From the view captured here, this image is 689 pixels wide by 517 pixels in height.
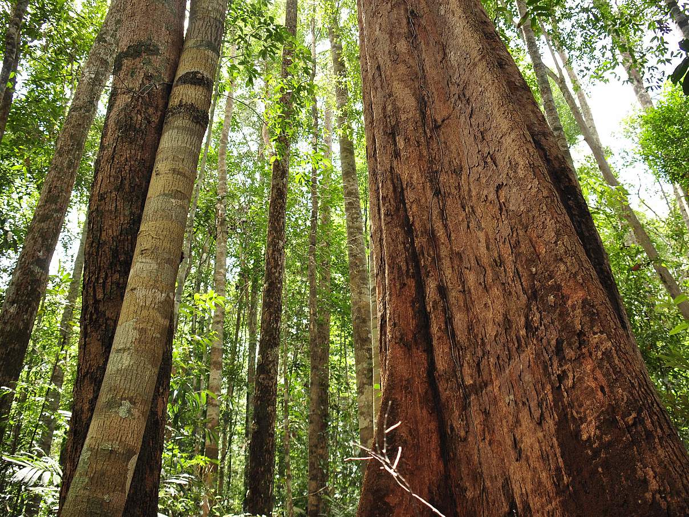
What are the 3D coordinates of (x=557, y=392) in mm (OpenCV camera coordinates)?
(498, 313, 1015)

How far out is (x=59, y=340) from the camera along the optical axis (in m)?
8.24

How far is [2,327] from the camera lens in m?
4.17

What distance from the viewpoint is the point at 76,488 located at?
139cm

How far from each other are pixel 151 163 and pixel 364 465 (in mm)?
6160

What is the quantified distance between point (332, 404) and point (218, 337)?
625 centimetres

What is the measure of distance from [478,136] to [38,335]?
1098cm

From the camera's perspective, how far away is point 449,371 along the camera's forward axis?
136 centimetres

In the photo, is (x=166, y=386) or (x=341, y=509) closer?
(x=166, y=386)

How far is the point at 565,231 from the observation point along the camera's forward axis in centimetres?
118

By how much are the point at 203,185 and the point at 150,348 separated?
10.1 m

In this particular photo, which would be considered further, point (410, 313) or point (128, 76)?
point (128, 76)

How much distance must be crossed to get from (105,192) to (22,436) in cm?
996

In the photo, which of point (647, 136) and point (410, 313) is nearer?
point (410, 313)

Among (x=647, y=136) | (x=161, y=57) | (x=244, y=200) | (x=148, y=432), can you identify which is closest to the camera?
(x=148, y=432)

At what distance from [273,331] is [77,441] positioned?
418 centimetres

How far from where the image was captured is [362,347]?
7.04 metres

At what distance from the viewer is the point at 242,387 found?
16297 millimetres

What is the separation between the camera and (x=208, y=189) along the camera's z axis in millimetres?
11930

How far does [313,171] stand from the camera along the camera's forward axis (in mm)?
11242

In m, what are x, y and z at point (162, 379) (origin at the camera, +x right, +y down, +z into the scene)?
(-0.85, 0.56, 2.03)

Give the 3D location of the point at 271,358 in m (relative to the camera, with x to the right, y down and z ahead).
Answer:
(-0.98, 1.34, 5.82)

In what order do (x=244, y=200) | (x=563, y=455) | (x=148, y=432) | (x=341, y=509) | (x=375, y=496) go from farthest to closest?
(x=244, y=200)
(x=341, y=509)
(x=148, y=432)
(x=375, y=496)
(x=563, y=455)
